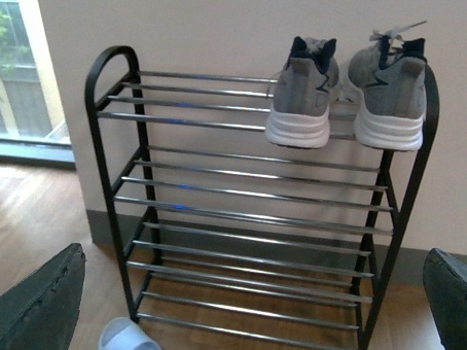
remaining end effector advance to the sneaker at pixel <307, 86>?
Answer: 14.6 inches
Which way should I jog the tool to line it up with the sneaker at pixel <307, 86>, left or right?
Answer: Right
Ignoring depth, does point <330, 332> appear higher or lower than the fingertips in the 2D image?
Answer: Lower
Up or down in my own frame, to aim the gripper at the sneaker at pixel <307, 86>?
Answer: Down
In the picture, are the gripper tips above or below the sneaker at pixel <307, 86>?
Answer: Below
